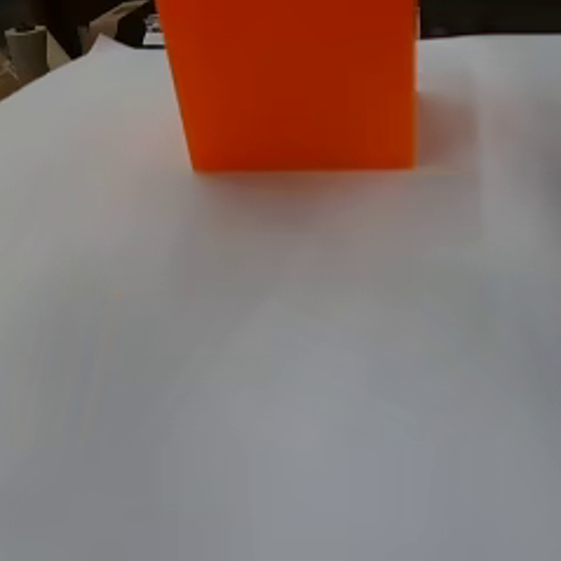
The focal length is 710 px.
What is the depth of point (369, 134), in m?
0.161
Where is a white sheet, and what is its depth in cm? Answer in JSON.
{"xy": [360, 374], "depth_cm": 11.2}
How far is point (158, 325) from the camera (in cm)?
12.5
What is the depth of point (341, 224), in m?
0.149
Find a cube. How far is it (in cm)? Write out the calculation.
Position in the image: (289, 78)
Opposite edges: (174, 85), (416, 85)
Span in the image = 416 − 174 = 242 px
Real span ≈ 5.3 cm
Distance from the camera = focal length × real span / span in the image = 710 × 5.3 / 242 = 15.5 cm
